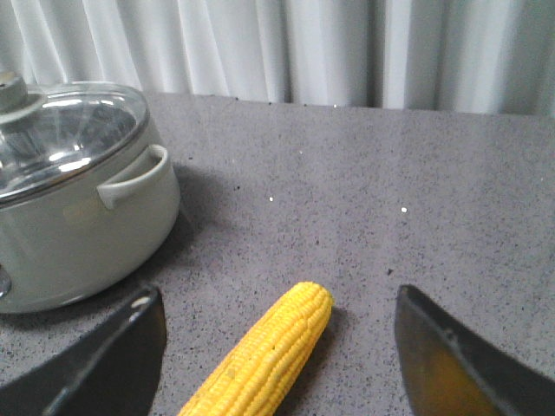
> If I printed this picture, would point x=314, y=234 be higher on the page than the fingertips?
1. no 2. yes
2.
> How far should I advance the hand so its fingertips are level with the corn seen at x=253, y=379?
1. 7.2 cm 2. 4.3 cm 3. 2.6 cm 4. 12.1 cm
4.
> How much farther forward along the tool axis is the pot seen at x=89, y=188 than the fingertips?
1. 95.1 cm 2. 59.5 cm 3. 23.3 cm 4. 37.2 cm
3.
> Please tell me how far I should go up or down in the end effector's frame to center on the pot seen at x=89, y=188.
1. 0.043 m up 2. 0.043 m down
2.
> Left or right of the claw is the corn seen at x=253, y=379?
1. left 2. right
1.
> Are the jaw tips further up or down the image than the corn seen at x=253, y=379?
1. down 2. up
2.
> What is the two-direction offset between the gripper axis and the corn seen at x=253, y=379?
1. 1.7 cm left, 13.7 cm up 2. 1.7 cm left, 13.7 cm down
2.
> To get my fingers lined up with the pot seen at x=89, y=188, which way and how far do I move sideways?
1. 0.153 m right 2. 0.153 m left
2.
